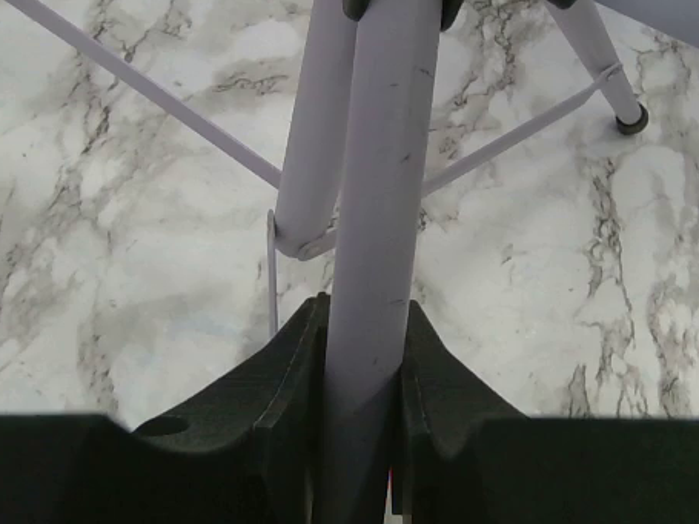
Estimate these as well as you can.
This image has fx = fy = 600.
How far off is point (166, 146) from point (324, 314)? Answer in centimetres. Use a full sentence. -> The Euclidean distance from point (324, 314) to point (166, 146) measures 20.3 cm.
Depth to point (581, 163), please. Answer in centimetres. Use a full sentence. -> Along the camera's viewing axis, point (581, 163) is 35.7 cm out.
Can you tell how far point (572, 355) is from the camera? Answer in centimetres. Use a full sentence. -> Along the camera's viewing axis, point (572, 355) is 29.7 cm out.
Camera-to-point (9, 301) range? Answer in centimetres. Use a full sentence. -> Point (9, 301) has a depth from the camera of 25.4 cm.
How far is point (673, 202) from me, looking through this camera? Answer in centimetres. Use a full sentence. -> Seen from the camera, point (673, 202) lies at a depth of 36.0 cm.
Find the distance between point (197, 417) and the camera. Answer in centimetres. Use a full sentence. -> The camera sees point (197, 417) at a depth of 7.9 cm.
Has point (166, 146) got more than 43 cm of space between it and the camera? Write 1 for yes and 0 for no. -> 0
